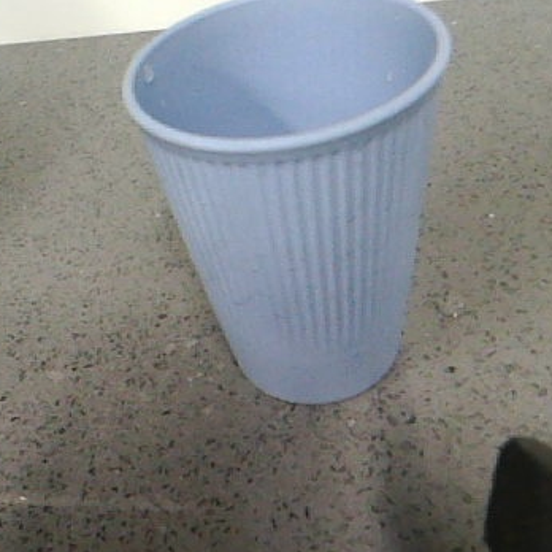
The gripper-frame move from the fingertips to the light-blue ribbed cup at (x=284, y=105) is 1.0 inches to the right, 1.5 inches up and 5.8 inches forward.
